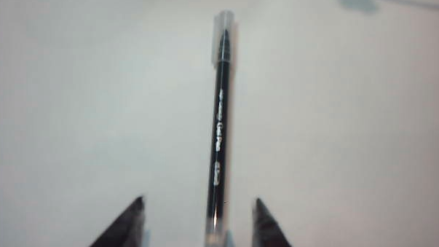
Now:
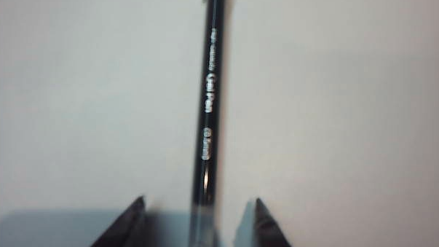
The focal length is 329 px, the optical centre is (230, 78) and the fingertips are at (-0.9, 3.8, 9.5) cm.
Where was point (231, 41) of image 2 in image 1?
[235, 98]
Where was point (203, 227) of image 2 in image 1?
[215, 234]
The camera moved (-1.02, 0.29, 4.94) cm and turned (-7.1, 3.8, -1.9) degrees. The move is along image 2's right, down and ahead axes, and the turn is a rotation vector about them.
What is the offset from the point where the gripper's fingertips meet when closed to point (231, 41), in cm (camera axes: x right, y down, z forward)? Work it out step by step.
In image 1: (235, 98)
Lens distortion: small
Corrected for the turn = (235, 98) rotated by (7.1, -3.8, 1.9) degrees = (213, 57)
Shift in x = 213 − 231 = -18 px
Pixels from centre = 213 − 230 = -17 px
Depth = (focal length × move right − pixels from centre × move ahead) / shift = (329 × (-1.02) − (-17) × 4.94) / (-18) = (-335.58 − (-83.98)) / (-18) = -251.6 / (-18) = 14.0 cm
Right of the camera = (x − centre x) × depth / focal length = (231 − 230) × 14.0 / 329 = 0.0 cm
Down from the camera = (y − centre y) × depth / focal length = (41 − 78) × 14.0 / 329 = -1.6 cm
Offset = (right, down, depth) − fingertips = (0.0, -1.6, 14.0) − (-0.9, 3.8, 9.5) = (0.9, -5.4, 4.5) cm
Is that point where the fingertips would close? no
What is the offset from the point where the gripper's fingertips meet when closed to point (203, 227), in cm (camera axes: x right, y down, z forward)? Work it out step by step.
In image 1: (215, 234)
Lens distortion: small
Corrected for the turn = (215, 234) rotated by (7.1, -3.8, 1.9) degrees = (190, 186)
Shift in y = 186 − 227 = -41 px
Pixels from centre = 186 − 78 = 108 px
Depth = (focal length × move down − pixels from centre × move ahead) / shift = (329 × 0.29 − 108 × 4.94) / (-41) = (95.41 − 533.52) / (-41) = -438.11 / (-41) = 10.7 cm
Right of the camera = (x − centre x) × depth / focal length = (203 − 230) × 10.7 / 329 = -0.9 cm
Down from the camera = (y − centre y) × depth / focal length = (227 − 78) × 10.7 / 329 = 4.8 cm
Offset = (right, down, depth) − fingertips = (-0.9, 4.8, 10.7) − (-0.9, 3.8, 9.5) = (0.0, 1.0, 1.2) cm
Is that point where the fingertips would close? maybe
